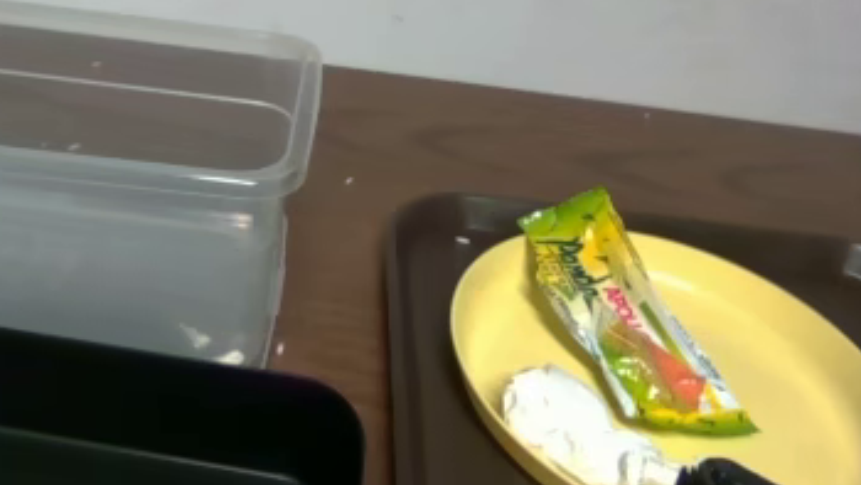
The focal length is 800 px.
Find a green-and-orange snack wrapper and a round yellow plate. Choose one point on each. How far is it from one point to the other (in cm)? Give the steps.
Green-and-orange snack wrapper: pixel (670, 390), depth ~ 32.3 cm
Round yellow plate: pixel (835, 451), depth ~ 31.9 cm
Difference in the image plane ~ 7.0 cm
Depth difference = 32.3 - 31.9 = 0.4 cm
Total distance = sqrt(difference in the image plane**2 + depth difference**2) = sqrt(7.0**2 + 0.4**2) = 7.0 cm
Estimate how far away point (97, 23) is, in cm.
39.6
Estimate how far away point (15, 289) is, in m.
0.306
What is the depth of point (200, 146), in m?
0.424
